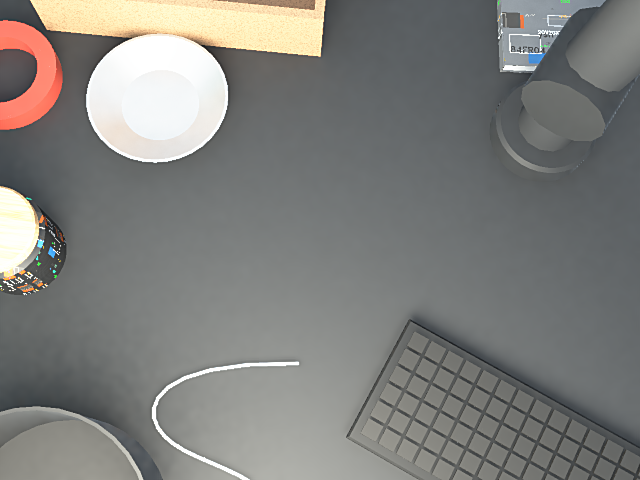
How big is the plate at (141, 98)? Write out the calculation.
Actual span ≈ 14.6 cm
Opposite edges: (86, 98), (227, 98)
Span in the image = 227 - 86 = 141 px
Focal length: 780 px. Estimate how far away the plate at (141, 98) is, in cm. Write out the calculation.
Depth = focal length * actual span / span in the image = 780 * 14.6 / 141 = 80.8 cm
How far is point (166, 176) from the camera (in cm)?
81.4
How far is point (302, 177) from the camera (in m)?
0.82
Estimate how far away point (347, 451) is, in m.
0.75
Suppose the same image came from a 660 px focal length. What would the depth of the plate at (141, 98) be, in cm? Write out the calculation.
Depth = focal length * actual span / span in the image = 660 * 14.6 / 141 = 68.3 cm
